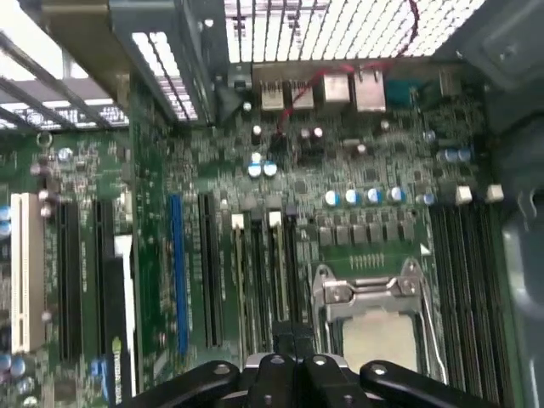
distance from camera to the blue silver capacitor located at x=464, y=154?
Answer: Estimated at 21.1 centimeters.
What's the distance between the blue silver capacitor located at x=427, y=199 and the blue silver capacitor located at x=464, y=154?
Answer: Looks like 3.9 centimeters.
